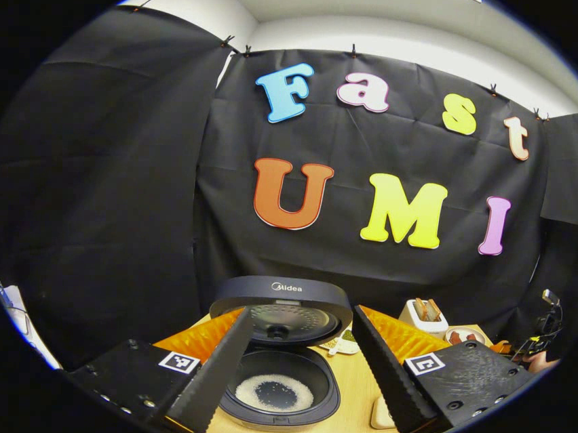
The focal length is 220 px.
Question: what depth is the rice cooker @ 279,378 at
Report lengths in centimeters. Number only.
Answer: 34.6

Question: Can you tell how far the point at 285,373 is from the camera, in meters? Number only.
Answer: 0.350

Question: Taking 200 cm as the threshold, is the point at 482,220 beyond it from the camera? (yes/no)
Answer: No

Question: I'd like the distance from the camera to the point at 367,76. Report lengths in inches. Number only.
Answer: 29.1

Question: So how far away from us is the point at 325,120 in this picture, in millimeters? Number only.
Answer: 812

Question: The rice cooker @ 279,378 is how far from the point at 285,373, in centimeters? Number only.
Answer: 2.2

